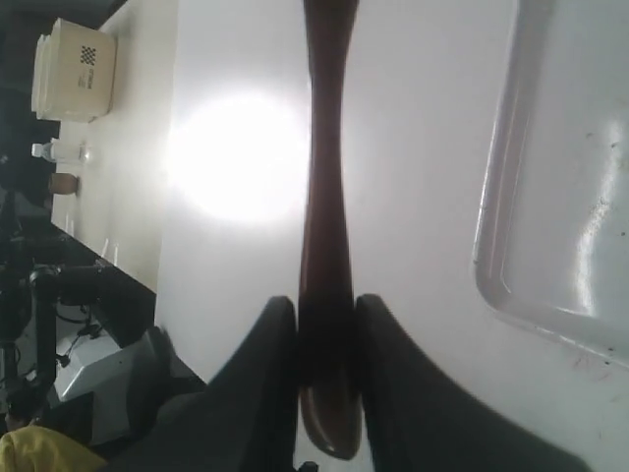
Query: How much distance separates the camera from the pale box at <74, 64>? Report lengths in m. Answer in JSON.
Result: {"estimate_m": 1.275}
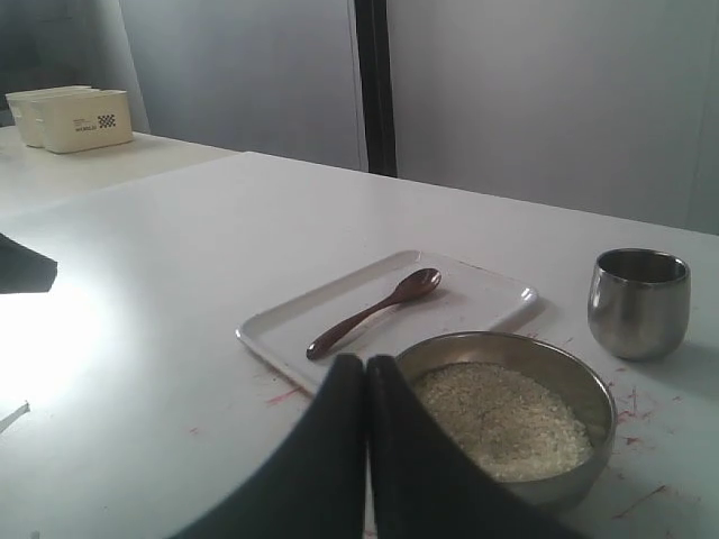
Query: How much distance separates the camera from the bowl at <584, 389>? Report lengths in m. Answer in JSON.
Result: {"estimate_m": 0.343}
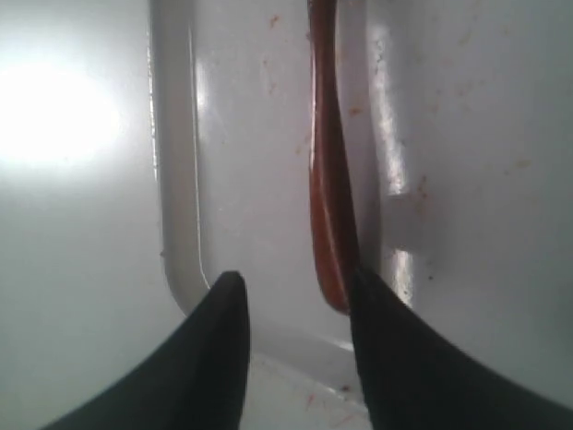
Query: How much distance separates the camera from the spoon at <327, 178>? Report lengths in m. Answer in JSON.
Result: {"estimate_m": 0.141}
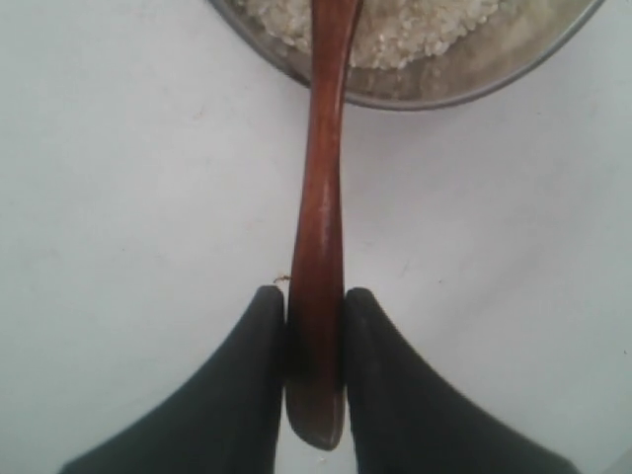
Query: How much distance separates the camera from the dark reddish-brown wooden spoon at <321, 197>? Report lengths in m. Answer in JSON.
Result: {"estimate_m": 0.111}
